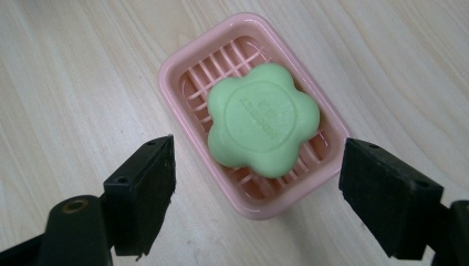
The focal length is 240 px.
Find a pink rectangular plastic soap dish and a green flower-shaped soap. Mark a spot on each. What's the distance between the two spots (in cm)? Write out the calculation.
Pink rectangular plastic soap dish: pixel (241, 44), depth ≈ 17.1 cm
Green flower-shaped soap: pixel (264, 113), depth ≈ 12.8 cm
Gap in the image plane ≈ 5.4 cm
Depth gap = 17.1 - 12.8 = 4.3 cm
Straight-line distance = √(gap in the image plane² + depth gap²) = √(5.4² + 4.3²) = 6.9 cm
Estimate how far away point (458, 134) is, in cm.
16.7
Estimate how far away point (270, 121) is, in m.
0.13
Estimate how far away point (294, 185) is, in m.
0.14
